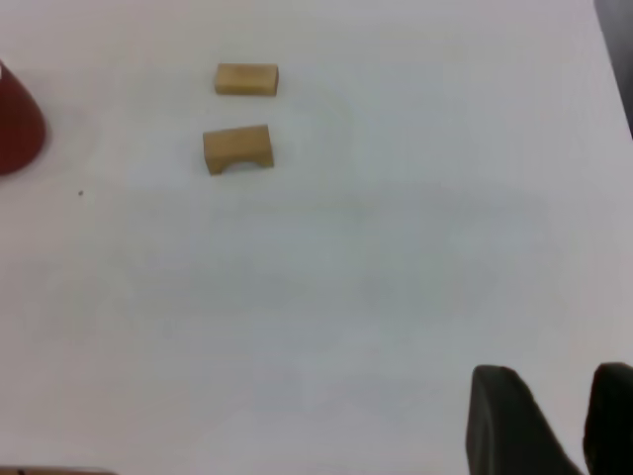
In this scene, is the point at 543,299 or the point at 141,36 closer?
the point at 543,299

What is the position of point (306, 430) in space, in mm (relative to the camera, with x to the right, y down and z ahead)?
(-4, 145, 465)

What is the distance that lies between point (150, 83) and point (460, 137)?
322 mm

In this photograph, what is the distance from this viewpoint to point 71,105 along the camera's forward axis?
24.40 inches

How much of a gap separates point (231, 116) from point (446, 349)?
31.1 cm

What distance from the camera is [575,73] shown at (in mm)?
627

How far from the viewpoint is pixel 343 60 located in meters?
0.64

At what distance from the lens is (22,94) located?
56.6 cm

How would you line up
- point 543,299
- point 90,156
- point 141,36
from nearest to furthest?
point 543,299
point 90,156
point 141,36

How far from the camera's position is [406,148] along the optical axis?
58.7cm

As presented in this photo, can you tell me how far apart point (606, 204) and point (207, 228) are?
0.37 metres

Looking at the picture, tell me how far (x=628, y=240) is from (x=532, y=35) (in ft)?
0.84

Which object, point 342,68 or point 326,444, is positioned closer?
point 326,444

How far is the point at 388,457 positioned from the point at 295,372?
0.10 metres

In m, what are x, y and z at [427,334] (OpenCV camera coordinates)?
(0.097, 0.076, 0.499)

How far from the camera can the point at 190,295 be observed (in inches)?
20.47

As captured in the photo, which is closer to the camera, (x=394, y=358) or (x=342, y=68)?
(x=394, y=358)

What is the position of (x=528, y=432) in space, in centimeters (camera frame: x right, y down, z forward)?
(3.4, 3.0, 9.6)

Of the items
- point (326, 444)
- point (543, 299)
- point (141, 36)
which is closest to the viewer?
point (326, 444)

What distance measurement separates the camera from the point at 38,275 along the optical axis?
532mm

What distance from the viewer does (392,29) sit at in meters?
0.66

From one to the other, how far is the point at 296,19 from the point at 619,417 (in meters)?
0.63

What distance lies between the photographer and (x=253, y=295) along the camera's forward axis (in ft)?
1.70
